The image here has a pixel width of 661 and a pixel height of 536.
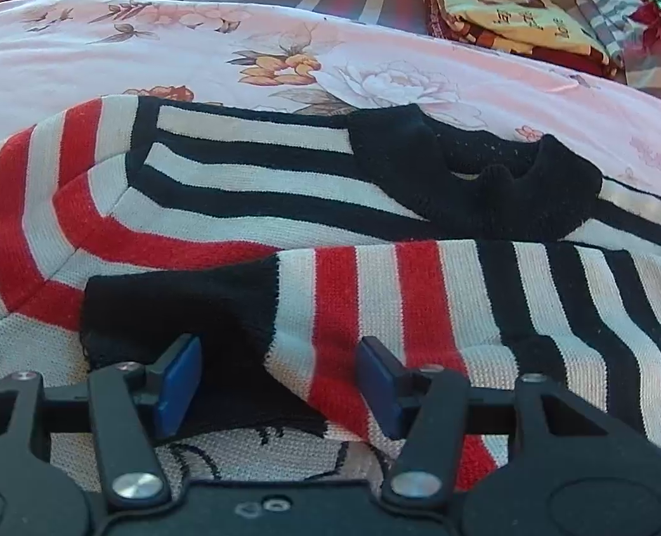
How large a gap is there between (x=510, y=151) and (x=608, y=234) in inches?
3.13

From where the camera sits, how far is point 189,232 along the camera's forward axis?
20.1 cm

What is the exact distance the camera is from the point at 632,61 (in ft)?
3.318

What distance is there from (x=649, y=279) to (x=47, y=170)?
1.041ft

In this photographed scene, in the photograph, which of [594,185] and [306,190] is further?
[594,185]

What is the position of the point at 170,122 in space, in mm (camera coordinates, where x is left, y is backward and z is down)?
(89, -248, -82)

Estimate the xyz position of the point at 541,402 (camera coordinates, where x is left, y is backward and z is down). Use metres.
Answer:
(-0.041, -0.082, 0.026)

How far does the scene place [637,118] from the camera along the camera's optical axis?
358mm

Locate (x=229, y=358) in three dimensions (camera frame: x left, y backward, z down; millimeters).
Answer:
(33, -153, 30)

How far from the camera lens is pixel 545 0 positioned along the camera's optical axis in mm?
1327

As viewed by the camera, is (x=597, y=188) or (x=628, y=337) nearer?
(x=628, y=337)

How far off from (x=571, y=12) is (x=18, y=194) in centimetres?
172.2

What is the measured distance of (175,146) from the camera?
0.239 metres

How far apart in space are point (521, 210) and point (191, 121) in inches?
7.43

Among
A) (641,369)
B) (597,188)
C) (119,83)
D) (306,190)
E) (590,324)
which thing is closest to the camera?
(641,369)

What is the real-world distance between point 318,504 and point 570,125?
0.359m

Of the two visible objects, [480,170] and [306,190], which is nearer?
[306,190]

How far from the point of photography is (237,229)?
20.6 cm

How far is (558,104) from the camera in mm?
346

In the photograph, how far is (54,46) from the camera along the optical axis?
1.131 feet

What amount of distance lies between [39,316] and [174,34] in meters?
0.308

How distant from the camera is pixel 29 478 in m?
0.051

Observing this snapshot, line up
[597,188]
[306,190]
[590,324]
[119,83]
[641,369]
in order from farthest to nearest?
[119,83], [597,188], [306,190], [590,324], [641,369]
